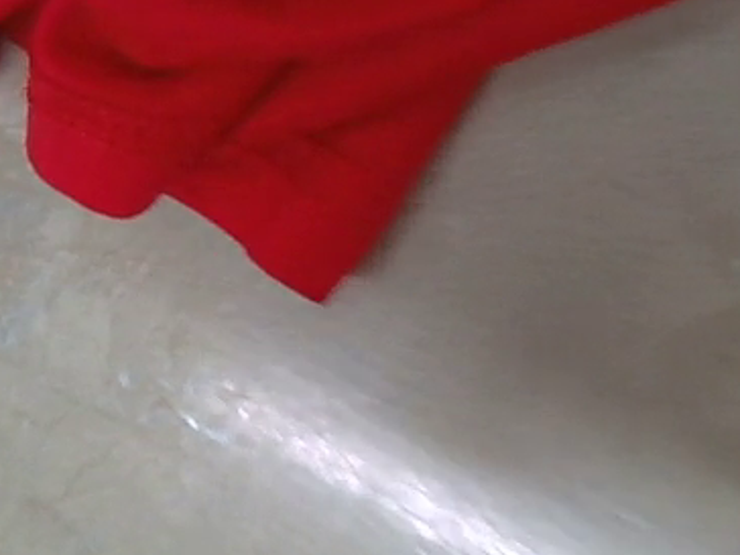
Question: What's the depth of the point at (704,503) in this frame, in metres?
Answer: Its depth is about 0.117 metres.

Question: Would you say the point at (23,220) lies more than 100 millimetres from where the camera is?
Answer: yes

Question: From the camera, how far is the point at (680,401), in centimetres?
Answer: I'd say 11.7 centimetres.

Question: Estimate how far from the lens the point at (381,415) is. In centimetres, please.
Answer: About 13.5 centimetres from the camera.

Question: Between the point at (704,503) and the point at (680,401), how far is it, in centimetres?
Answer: 1.6 centimetres

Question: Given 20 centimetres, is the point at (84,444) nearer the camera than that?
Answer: yes

